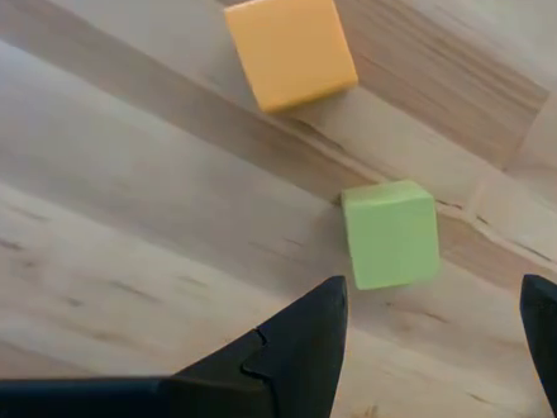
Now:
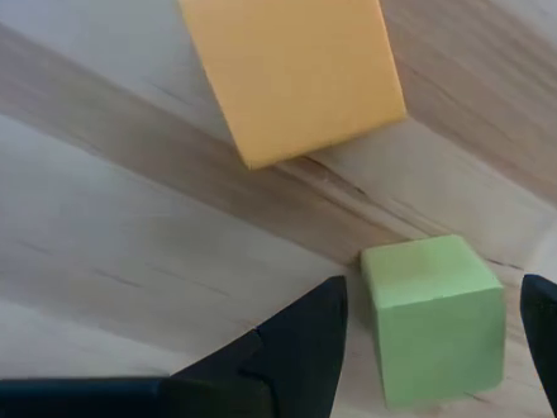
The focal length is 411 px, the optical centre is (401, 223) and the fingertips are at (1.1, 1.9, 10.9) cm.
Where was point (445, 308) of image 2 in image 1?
[394, 211]
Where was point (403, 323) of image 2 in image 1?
[365, 221]
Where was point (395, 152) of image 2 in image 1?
[361, 118]
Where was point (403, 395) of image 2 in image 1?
[367, 277]
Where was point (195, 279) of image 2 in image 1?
[225, 209]
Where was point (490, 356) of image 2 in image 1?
[428, 248]
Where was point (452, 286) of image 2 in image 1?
[398, 198]
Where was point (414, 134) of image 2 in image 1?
[373, 106]
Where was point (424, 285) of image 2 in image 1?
[381, 198]
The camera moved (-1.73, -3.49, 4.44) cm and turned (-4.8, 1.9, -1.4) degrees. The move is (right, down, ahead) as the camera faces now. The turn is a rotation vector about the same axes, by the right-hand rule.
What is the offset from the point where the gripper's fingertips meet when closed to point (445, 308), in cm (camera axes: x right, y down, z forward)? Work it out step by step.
Same point in image 1: (394, 211)
Lens distortion: small
Corrected for the turn = (394, 211) rotated by (4.8, -1.9, 1.4) degrees = (381, 176)
Shift in y = 176 − 308 = -132 px
Pixels from centre = 176 − 223 = -47 px
Depth = (focal length × move down − pixels from centre × move ahead) ÷ shift = (411 × (-3.49) − (-47) × 4.44) ÷ (-132) = (-1434.39 − (-208.68)) ÷ (-132) = -1225.71 ÷ (-132) = 9.3 cm
Right of the camera = (x − centre x) × depth ÷ focal length = (445 − 401) × 9.3 ÷ 411 = 1.0 cm
Down from the camera = (y − centre y) × depth ÷ focal length = (308 − 223) × 9.3 ÷ 411 = 1.9 cm
From the fingertips = (right, down, depth) − fingertips = (1.0, 1.9, 9.3) − (1.1, 1.9, 10.9) = (-0.1, 0.0, -1.6) cm
Is that point where the fingertips would close? yes
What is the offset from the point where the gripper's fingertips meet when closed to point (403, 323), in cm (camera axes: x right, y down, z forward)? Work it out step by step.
Same point in image 1: (365, 221)
Lens distortion: small
Corrected for the turn = (365, 221) rotated by (4.8, -1.9, 1.4) degrees = (352, 185)
Shift in y = 185 − 323 = -138 px
Pixels from centre = 185 − 223 = -38 px
Depth = (focal length × move down − pixels from centre × move ahead) ÷ shift = (411 × (-3.49) − (-38) × 4.44) ÷ (-138) = (-1434.39 − (-168.72)) ÷ (-138) = -1265.67 ÷ (-138) = 9.2 cm
Right of the camera = (x − centre x) × depth ÷ focal length = (403 − 401) × 9.2 ÷ 411 = 0.0 cm
Down from the camera = (y − centre y) × depth ÷ focal length = (323 − 223) × 9.2 ÷ 411 = 2.2 cm
From the fingertips = (right, down, depth) − fingertips = (0.0, 2.2, 9.2) − (1.1, 1.9, 10.9) = (-1.1, 0.3, -1.7) cm
Is that point where the fingertips would close? yes
